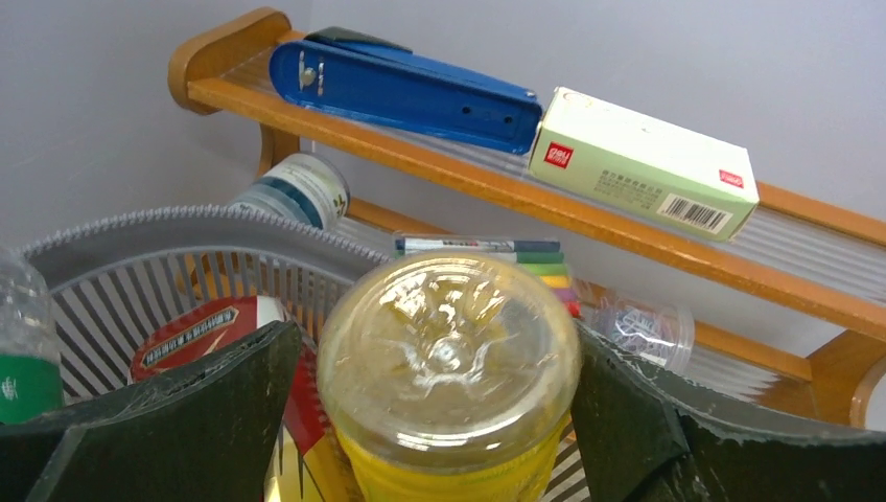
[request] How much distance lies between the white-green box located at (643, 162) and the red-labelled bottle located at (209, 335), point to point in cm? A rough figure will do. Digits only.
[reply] 21
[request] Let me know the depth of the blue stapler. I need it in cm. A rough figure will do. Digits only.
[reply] 26
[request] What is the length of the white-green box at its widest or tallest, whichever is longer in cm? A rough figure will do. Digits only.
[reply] 11
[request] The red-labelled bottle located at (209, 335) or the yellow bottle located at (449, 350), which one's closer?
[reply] yellow bottle
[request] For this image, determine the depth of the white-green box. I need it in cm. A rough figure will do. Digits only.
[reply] 22
